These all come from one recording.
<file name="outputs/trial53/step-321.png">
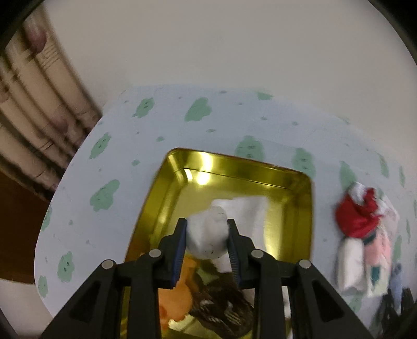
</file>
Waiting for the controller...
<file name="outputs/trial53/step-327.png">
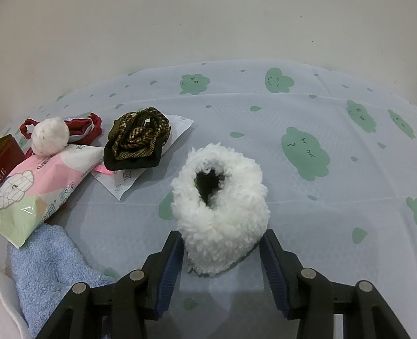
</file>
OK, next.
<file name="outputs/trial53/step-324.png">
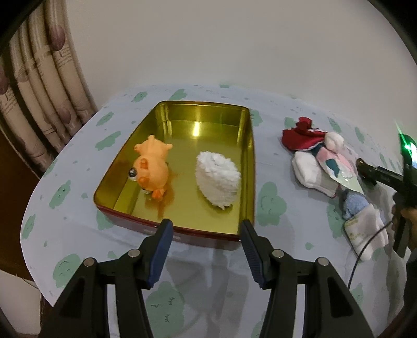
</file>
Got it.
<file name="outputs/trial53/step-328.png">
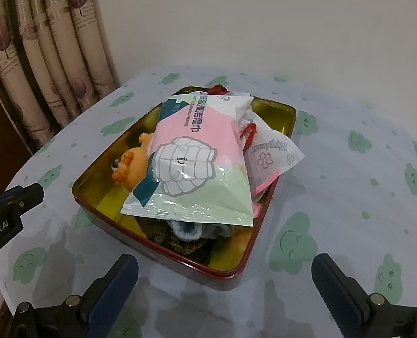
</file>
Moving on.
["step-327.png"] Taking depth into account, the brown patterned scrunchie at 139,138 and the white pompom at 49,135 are 90 millimetres apart.
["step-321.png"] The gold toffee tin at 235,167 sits 189 millimetres from the camera.
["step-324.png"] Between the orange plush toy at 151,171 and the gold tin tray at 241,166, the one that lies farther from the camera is the gold tin tray.
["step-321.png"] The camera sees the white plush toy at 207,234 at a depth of 105 millimetres.
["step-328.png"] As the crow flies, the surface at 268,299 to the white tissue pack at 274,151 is 126 millimetres.
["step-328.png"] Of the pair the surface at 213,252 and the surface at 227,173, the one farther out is the surface at 213,252.
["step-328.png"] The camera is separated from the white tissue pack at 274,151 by 169 millimetres.
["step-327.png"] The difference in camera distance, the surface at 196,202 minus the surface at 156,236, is -37 millimetres.
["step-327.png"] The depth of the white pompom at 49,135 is 140 millimetres.
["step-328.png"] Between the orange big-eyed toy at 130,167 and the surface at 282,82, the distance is 380 millimetres.
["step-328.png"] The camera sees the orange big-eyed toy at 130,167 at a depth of 190 millimetres.
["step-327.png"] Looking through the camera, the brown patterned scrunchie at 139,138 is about 155 millimetres away.
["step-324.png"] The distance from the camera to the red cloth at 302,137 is 245 millimetres.
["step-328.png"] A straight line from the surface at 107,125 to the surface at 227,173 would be 309 millimetres long.
